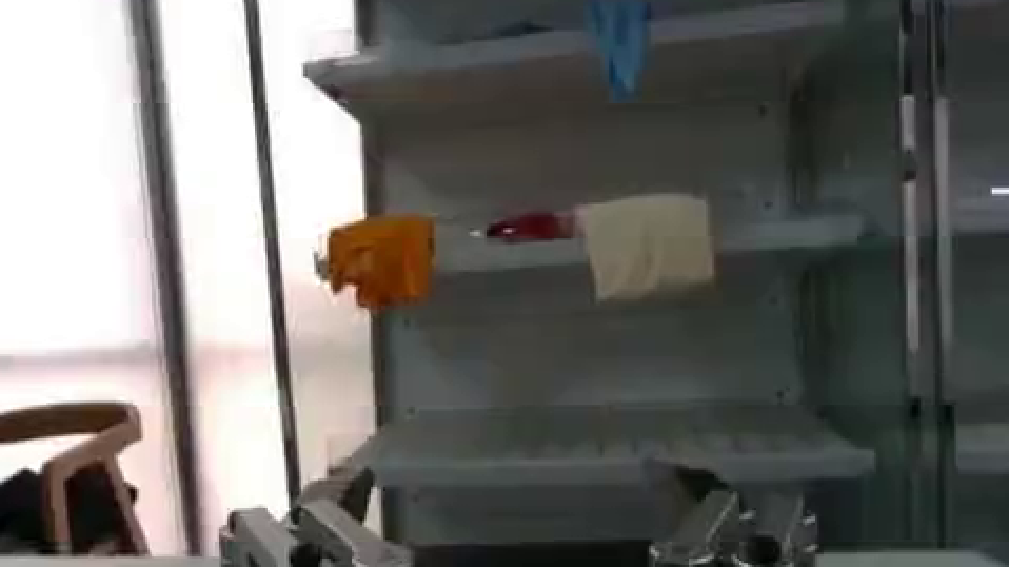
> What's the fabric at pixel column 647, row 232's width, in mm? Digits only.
191
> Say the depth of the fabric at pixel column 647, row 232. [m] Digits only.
1.097
